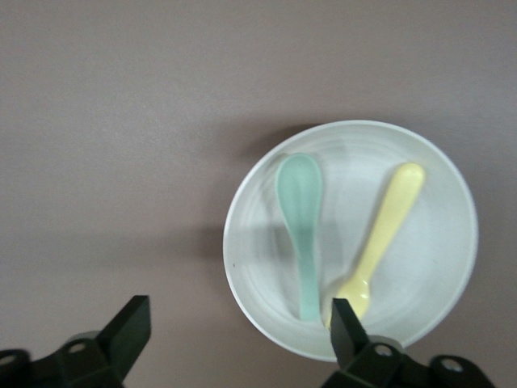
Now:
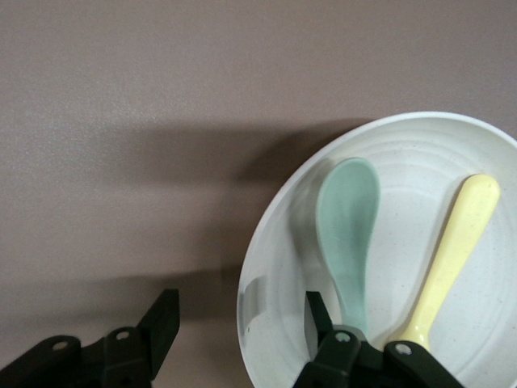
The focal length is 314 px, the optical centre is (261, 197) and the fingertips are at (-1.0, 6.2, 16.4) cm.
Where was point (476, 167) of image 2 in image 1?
[406, 158]
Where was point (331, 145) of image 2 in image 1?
[281, 145]
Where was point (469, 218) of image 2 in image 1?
[399, 196]
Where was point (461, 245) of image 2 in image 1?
[393, 215]
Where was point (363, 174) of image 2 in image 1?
[309, 164]
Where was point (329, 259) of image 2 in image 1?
[289, 225]
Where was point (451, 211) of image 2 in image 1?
[386, 190]
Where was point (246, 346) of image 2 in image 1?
[232, 277]
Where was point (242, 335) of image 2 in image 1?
[227, 266]
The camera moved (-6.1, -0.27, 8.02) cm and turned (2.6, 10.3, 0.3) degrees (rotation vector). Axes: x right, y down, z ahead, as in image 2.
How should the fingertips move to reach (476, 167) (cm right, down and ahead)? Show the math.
Same point in image 1: (406, 158)
Lens distortion: small
With the camera's turn undone = (406, 158) rotated by (-2.6, -10.3, -0.3) degrees = (341, 174)
Parallax in x = 341 - 476 = -135 px
Pixels from centre = 341 - 261 = 80 px
Depth = (focal length * move right - pixels from centre * move ahead) / parallax = (314 * (-6.1) - 80 * 8.02) / (-135) = (-1915.4 - 641.6) / (-135) = -2557 / (-135) = 18.9 cm
Right of the camera ~ 13.1 cm
Down from the camera ~ -1.8 cm
Offset = (right, down, depth) - fingertips = (13.1, -1.8, 18.9) - (-1.0, 6.2, 16.4) = (14.1, -8.0, 2.5) cm
Would closing now pinch that exact spot? no
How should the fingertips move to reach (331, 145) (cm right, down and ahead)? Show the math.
Same point in image 1: (281, 145)
Lens distortion: small
With the camera's turn undone = (281, 145) rotated by (-2.6, -10.3, -0.3) degrees = (224, 159)
Parallax in x = 224 - 331 = -107 px
Pixels from centre = 224 - 261 = -37 px
Depth = (focal length * move right - pixels from centre * move ahead) / parallax = (314 * (-6.1) - (-37) * 8.02) / (-107) = (-1915.4 - (-296.74)) / (-107) = -1618.66 / (-107) = 15.1 cm
Right of the camera = (x - centre x) * depth / focal length = (331 - 261) * 15.1 / 314 = 3.4 cm
Down from the camera = (y - centre y) * depth / focal length = (145 - 197) * 15.1 / 314 = -2.5 cm
Offset = (right, down, depth) - fingertips = (3.4, -2.5, 15.1) - (-1.0, 6.2, 16.4) = (4.4, -8.7, -1.3) cm
Would closing now pinch that exact spot? no
